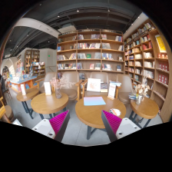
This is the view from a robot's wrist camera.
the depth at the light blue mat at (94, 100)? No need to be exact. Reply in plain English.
About 84 cm.

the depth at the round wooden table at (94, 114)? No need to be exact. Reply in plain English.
About 61 cm.

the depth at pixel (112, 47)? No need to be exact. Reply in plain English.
About 212 cm.

